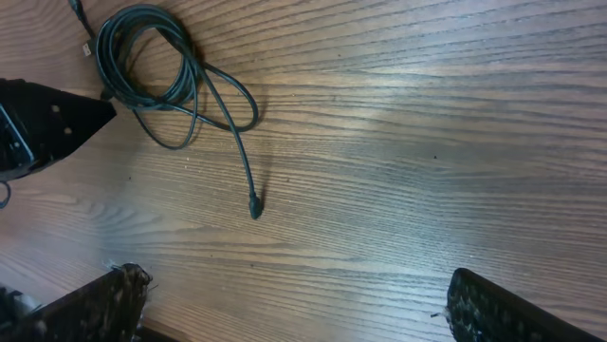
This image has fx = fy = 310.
(1) Determine if the end effector, advanced 48 cm along its pointing direction, would still be short of the black plug @ <256, 205>. Yes or no?
Solution: no
(2) Can you confirm the black plug @ <256, 205> lies to the right of the end effector? Yes or no?
Solution: no
